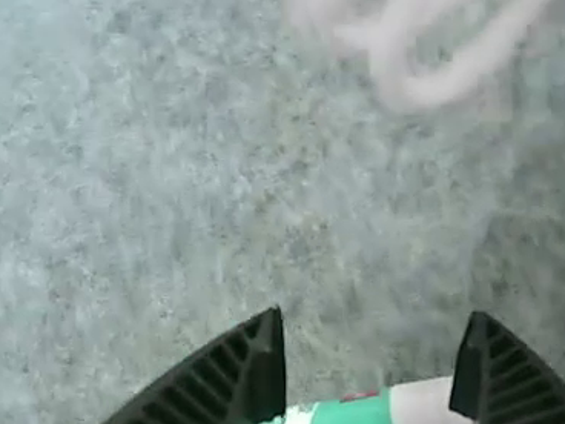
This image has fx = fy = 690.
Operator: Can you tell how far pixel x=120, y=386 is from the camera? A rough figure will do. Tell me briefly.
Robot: Pixel x=120, y=386 lies at roughly 0.19 m from the camera.
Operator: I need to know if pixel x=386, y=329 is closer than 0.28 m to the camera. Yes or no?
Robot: Yes
